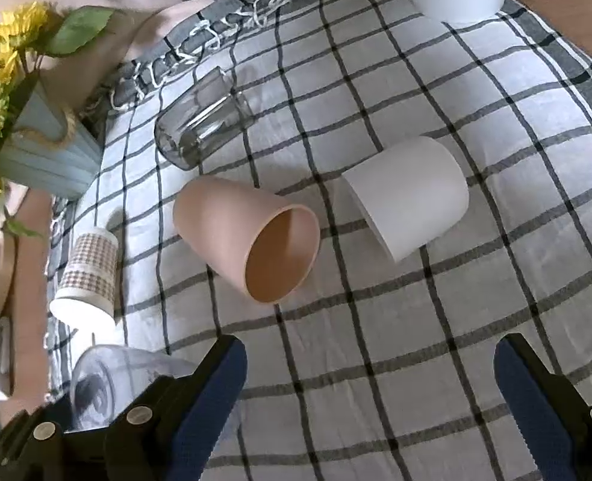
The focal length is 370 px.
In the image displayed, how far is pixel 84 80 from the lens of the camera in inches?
18.86

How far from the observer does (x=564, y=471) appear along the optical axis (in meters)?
0.05

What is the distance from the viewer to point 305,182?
31.7 cm

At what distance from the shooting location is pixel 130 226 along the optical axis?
40.4 cm

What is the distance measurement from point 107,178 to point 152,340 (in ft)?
0.85

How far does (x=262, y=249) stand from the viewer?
282mm

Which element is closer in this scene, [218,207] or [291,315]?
[218,207]

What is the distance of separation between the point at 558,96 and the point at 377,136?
0.547 feet

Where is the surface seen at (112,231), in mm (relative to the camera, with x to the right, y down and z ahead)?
(-228, -10, 418)

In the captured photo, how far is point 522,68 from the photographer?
0.867ft

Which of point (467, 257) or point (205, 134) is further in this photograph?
point (205, 134)

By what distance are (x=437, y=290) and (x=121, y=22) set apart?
1.685 ft

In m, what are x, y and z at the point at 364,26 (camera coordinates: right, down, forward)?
(0.068, -0.242, 0.366)

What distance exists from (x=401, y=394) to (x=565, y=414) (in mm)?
174

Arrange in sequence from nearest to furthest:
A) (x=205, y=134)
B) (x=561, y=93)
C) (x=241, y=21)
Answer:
(x=561, y=93) < (x=205, y=134) < (x=241, y=21)

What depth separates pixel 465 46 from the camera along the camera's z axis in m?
0.30

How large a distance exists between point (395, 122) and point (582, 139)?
16.2cm

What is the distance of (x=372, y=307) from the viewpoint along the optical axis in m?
0.25

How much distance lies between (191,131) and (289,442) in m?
0.30

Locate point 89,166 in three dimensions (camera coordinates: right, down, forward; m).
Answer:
(-0.309, -0.104, 0.478)

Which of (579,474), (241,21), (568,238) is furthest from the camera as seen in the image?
(241,21)

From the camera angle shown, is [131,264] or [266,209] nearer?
[266,209]

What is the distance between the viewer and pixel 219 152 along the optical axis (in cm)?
37.9
